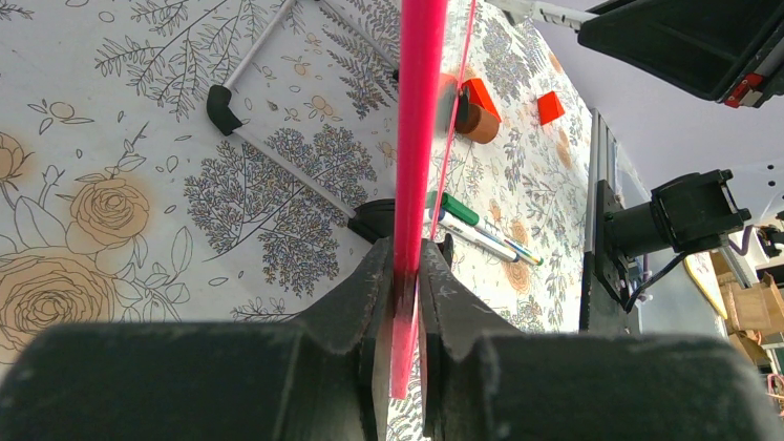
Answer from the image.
fingers to the marker at (x=449, y=223) forward along the gripper's pointing direction: 12 centimetres.
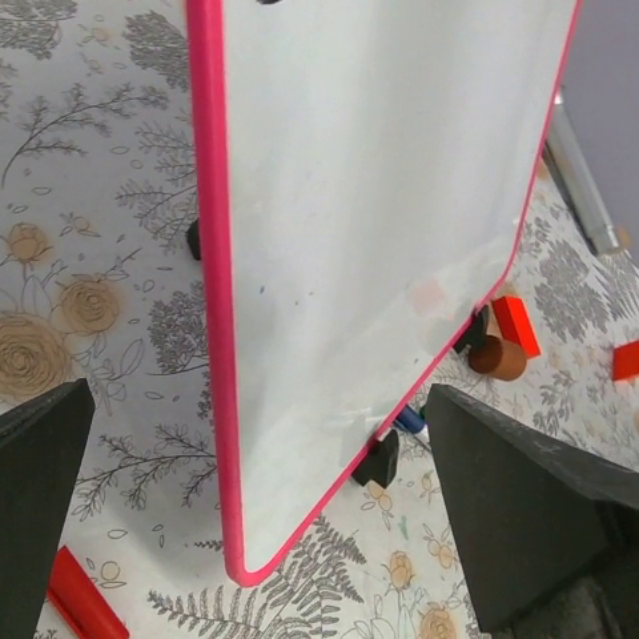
fingers to the red block at (x=509, y=309) forward along the gripper's pointing direction: 22 centimetres.
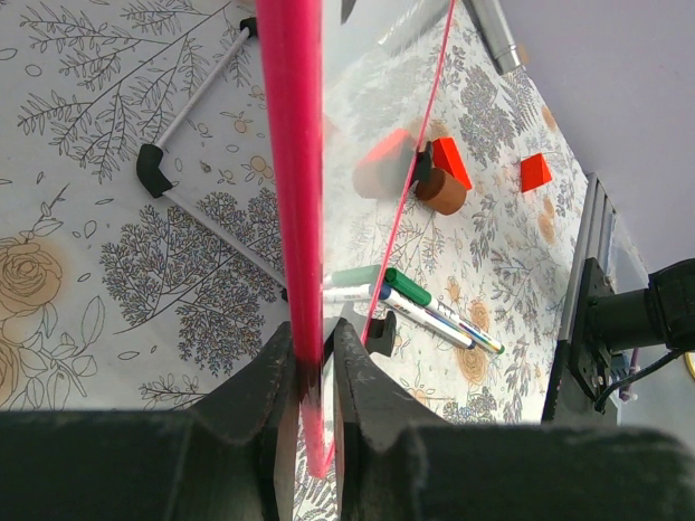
fingers to the marker at (x=406, y=302) forward along the gripper's pointing direction: 11 centimetres.
